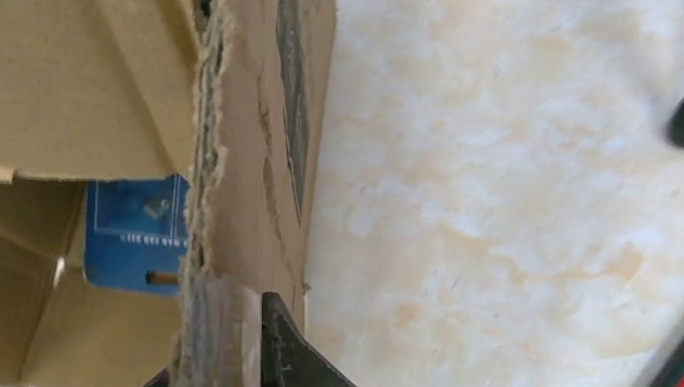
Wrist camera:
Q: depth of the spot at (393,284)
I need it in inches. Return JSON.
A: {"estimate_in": 11.6}
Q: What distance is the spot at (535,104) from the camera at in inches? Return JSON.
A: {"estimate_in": 12.8}
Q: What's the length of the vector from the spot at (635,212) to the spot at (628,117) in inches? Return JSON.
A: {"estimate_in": 2.2}
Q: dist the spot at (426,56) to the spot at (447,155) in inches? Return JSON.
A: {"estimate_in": 2.6}
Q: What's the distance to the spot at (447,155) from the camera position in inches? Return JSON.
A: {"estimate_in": 12.5}
